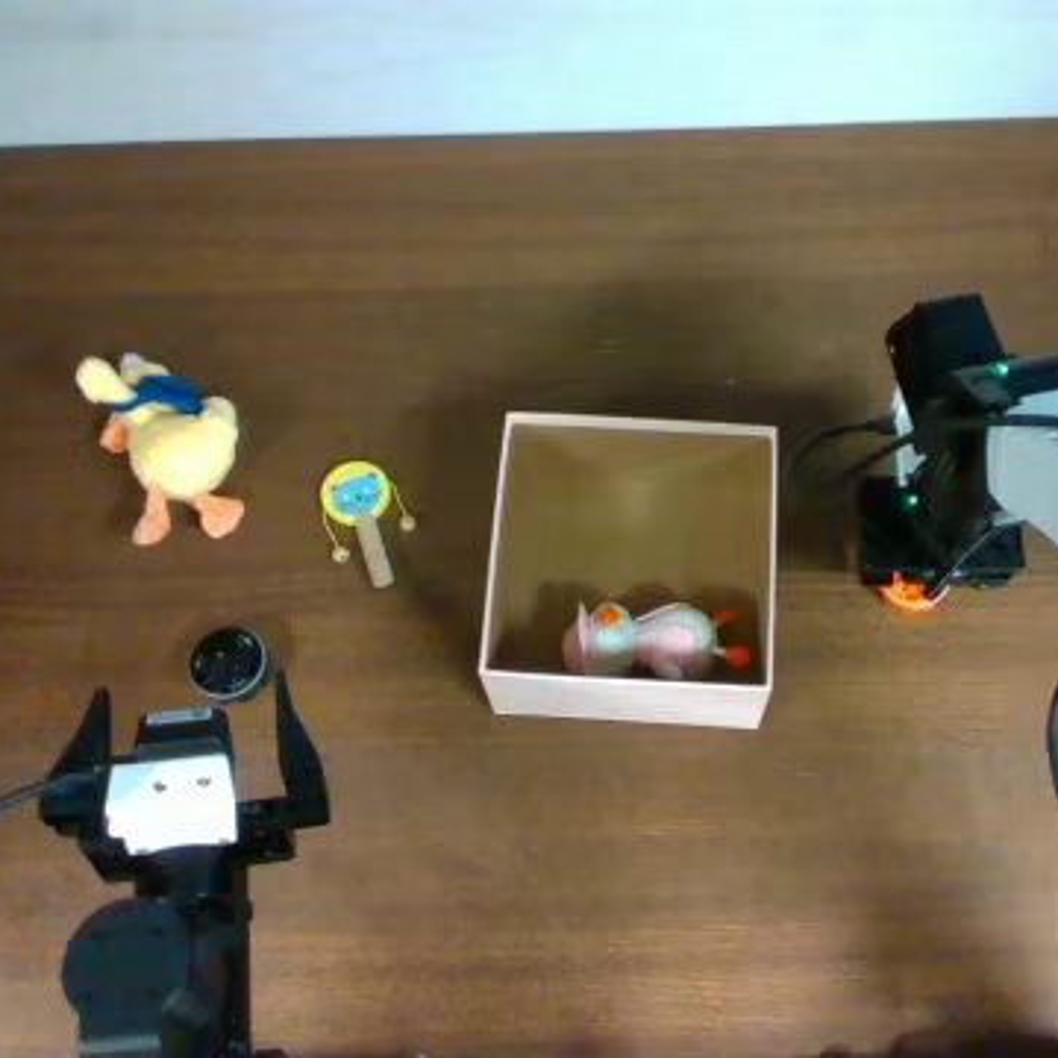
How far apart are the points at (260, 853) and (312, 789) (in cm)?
4.8
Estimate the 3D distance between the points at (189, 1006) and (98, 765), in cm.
19.5
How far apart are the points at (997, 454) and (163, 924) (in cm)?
45.1
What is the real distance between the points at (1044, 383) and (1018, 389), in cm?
1.4
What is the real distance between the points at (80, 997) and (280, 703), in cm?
20.3
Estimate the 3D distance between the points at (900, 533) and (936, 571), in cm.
3.3
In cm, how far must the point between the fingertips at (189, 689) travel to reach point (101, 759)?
6.0
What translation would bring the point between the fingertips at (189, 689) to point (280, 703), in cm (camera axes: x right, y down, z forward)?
5.7, 0.6, -1.8
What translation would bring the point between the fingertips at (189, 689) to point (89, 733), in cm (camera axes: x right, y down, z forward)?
-4.1, 1.9, -4.1
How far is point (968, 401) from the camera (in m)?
0.69
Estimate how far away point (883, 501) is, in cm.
85.7
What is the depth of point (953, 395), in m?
0.71
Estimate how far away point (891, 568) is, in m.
0.84
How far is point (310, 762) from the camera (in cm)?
71.6
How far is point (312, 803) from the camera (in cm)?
74.3
